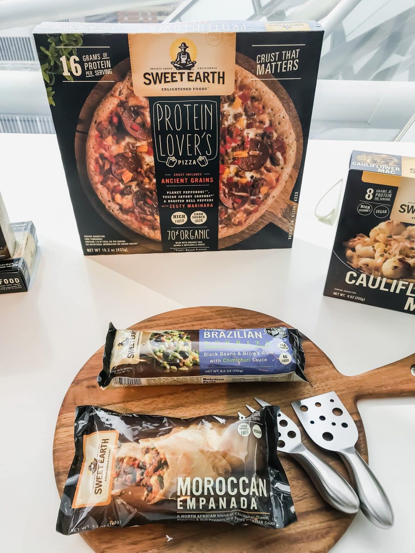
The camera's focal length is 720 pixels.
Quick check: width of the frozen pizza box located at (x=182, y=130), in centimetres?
My estimate is 24.4 centimetres.
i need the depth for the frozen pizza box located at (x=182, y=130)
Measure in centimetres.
It's roughly 69.1 centimetres from the lens.
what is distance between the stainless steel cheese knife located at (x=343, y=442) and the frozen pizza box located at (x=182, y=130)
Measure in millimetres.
Approximately 326 millimetres.
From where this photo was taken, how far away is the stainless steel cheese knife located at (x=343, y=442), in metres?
0.587 metres from the camera.
